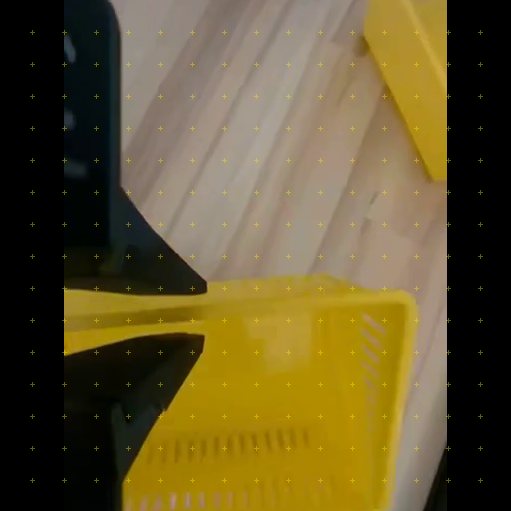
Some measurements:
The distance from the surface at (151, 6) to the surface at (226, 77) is 2.9 inches.
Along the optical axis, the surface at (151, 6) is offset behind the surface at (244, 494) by 4.0 inches.
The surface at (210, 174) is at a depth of 9.2 inches.
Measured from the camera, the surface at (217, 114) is 9.6 inches away.
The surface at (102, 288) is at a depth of 3.1 inches.
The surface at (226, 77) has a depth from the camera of 9.8 inches.
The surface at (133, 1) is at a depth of 10.0 inches.
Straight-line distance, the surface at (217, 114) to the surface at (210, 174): 1.7 inches.
